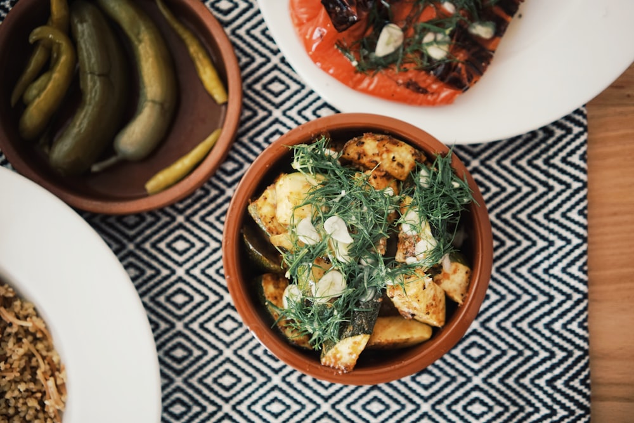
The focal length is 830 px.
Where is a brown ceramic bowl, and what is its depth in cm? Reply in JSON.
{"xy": [245, 271], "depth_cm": 47.4}
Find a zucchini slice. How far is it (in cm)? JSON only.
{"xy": [276, 304], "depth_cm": 46.2}
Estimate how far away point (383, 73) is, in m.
0.496
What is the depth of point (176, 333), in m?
0.534
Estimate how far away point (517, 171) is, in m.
0.539
